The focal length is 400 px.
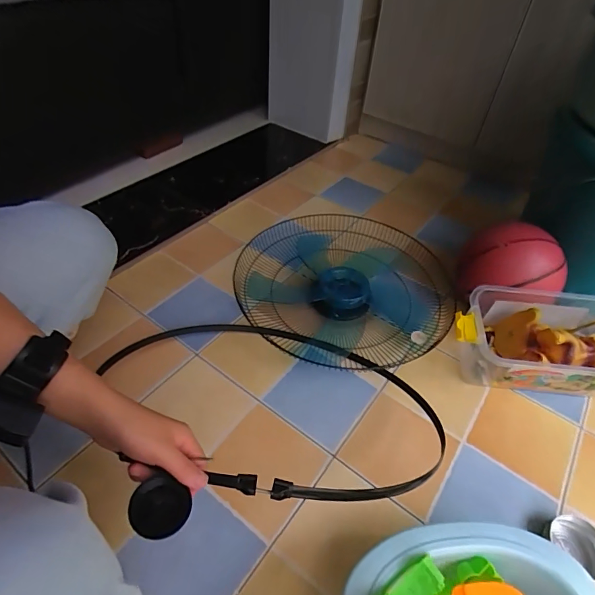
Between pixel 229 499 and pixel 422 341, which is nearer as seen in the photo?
pixel 229 499

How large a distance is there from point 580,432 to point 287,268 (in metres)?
0.617

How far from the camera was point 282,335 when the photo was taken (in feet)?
2.475

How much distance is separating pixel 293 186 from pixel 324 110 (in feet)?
0.966

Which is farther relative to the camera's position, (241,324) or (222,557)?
(241,324)

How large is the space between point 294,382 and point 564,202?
1.912ft

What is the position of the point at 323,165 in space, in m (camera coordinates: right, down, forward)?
(0.082, -0.415, 1.249)

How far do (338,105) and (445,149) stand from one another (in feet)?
1.192

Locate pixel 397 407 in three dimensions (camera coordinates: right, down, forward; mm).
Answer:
(169, 185, 669)

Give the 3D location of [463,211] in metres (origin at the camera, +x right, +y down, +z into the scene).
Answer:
(0.445, -0.230, 1.060)

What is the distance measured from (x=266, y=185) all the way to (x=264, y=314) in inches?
19.78

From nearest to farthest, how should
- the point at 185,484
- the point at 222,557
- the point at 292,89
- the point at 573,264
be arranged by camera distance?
the point at 185,484 → the point at 222,557 → the point at 573,264 → the point at 292,89

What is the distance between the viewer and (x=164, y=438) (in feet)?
1.288

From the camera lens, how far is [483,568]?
43.5 cm

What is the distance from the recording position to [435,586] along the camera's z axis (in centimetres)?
40.5

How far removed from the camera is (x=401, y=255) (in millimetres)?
912

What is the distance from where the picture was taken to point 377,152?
1.345 m

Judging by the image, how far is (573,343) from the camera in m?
0.646

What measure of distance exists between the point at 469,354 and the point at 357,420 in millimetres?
250

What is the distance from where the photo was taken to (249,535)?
0.526m

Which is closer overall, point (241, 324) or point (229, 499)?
point (229, 499)

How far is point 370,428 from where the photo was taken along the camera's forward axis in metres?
0.649

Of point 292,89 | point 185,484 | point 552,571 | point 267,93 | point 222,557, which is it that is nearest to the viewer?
point 185,484
